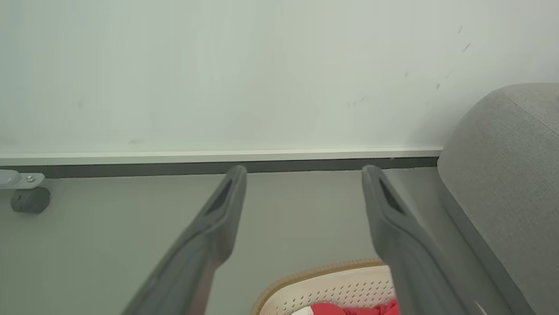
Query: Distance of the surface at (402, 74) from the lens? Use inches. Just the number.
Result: 24.2
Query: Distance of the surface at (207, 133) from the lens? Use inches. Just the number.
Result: 26.0
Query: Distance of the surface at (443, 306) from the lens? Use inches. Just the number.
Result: 2.4
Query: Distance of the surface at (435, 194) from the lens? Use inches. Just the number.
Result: 27.8
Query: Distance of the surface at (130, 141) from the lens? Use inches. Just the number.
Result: 25.7
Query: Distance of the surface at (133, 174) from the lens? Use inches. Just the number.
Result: 27.6
